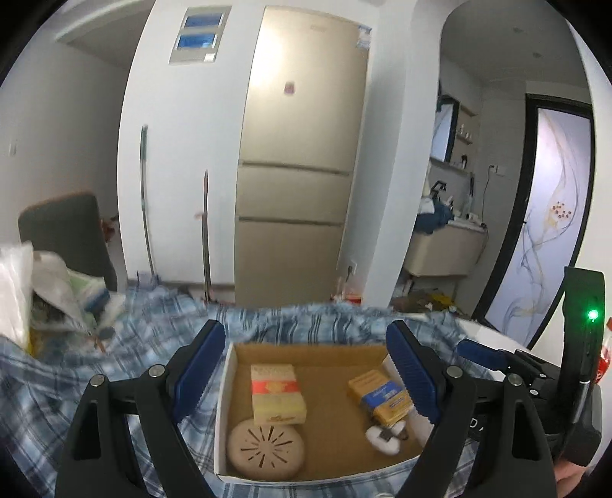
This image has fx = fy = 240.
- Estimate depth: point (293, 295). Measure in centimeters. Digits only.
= 125.1
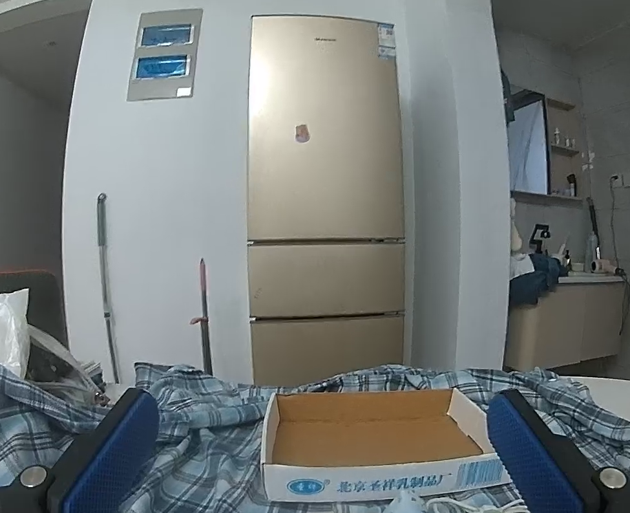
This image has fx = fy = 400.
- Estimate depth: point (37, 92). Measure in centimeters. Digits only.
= 279.0
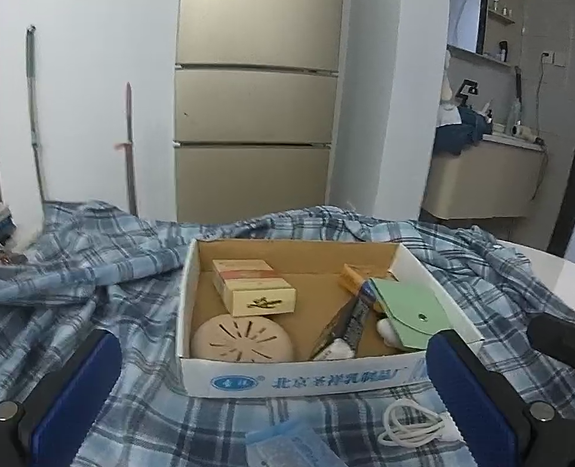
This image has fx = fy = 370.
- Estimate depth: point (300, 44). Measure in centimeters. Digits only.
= 106.3
